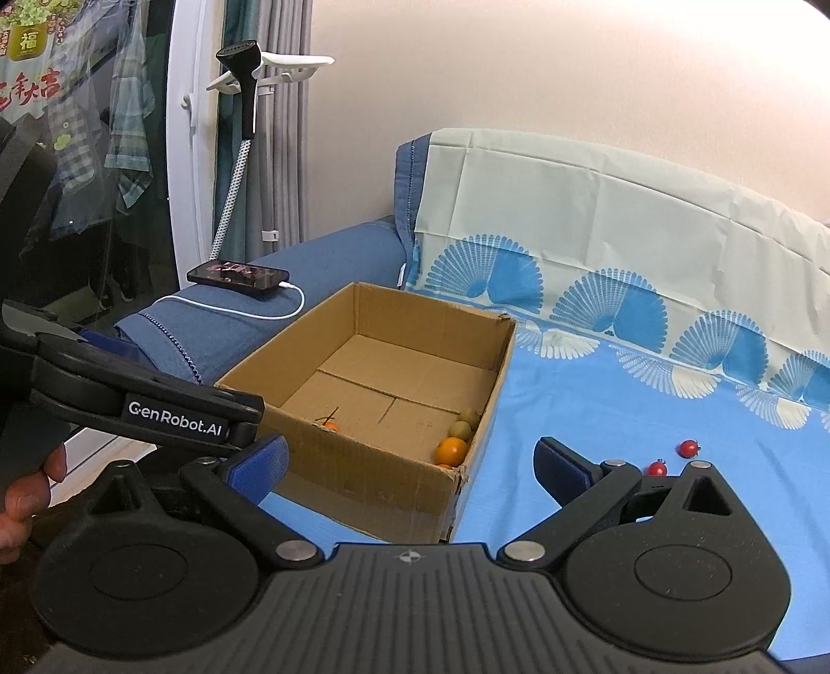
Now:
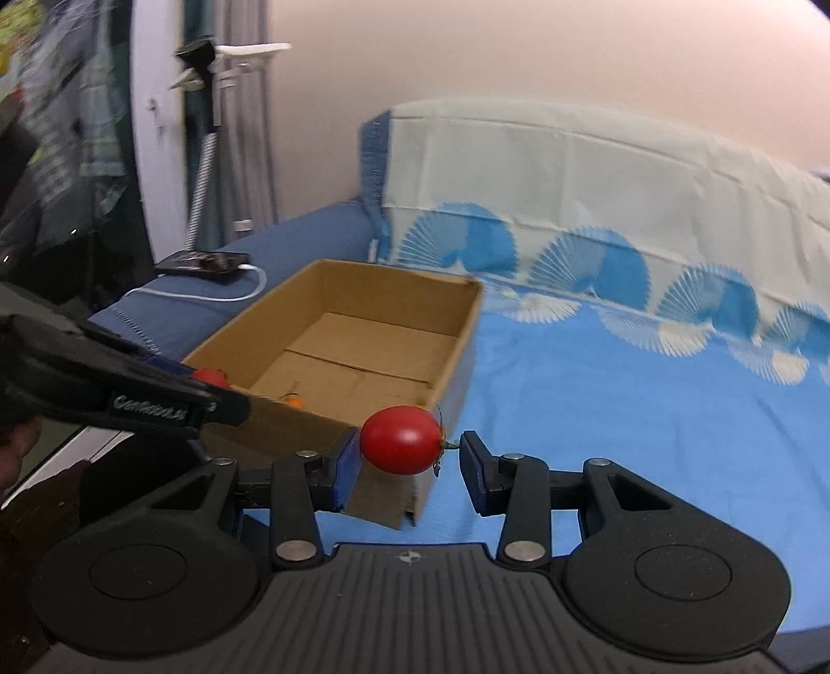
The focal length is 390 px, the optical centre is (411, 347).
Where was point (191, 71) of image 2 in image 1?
[229, 74]
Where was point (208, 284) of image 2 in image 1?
[245, 298]
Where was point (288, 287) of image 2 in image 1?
[324, 308]
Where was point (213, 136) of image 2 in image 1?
[248, 143]
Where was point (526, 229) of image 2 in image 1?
[553, 266]
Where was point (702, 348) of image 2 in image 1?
[711, 391]
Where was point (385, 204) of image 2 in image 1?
[417, 229]
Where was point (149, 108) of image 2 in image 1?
[182, 106]
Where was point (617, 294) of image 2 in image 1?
[634, 335]
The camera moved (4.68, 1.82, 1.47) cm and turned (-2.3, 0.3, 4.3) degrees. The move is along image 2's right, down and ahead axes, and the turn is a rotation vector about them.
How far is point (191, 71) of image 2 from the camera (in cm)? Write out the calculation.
Same point in image 1: (229, 74)
Lens distortion: too large to triangulate
Depth by eye: about 67.6 cm
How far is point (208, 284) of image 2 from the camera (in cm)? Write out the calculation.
Same point in image 1: (245, 298)
Lens distortion: too large to triangulate
Depth by eye: about 49.8 cm
